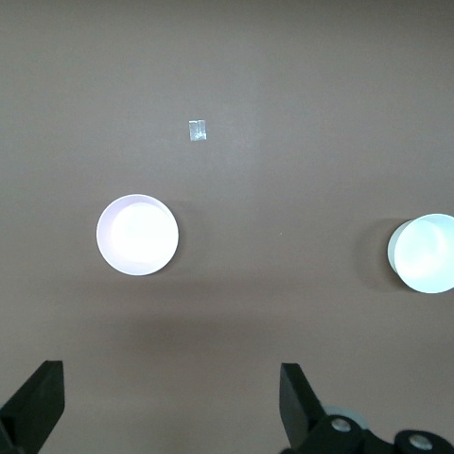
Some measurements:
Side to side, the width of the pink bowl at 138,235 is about 4.8 inches.
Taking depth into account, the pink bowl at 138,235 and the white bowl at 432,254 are 18.0 inches apart.
